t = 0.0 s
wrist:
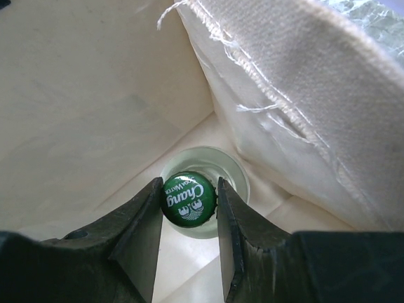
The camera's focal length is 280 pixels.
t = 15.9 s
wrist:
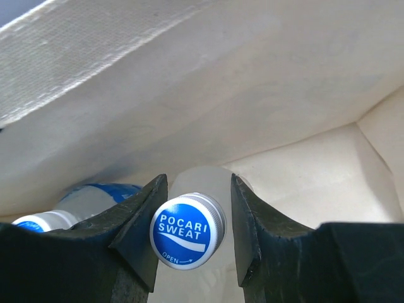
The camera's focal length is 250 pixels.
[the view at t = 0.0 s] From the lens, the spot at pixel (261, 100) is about 72 mm away.
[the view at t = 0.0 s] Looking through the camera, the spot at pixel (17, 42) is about 92 mm away.
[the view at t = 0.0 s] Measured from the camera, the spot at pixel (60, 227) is 277 mm away.
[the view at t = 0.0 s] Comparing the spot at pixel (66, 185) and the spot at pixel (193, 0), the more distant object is the spot at pixel (66, 185).
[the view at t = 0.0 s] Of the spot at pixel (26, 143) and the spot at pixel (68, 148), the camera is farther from the spot at pixel (68, 148).
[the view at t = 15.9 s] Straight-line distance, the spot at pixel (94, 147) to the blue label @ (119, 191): 50 mm.
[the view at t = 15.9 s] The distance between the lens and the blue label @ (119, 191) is 170 mm.
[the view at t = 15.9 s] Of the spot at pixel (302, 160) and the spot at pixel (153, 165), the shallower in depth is the spot at pixel (153, 165).
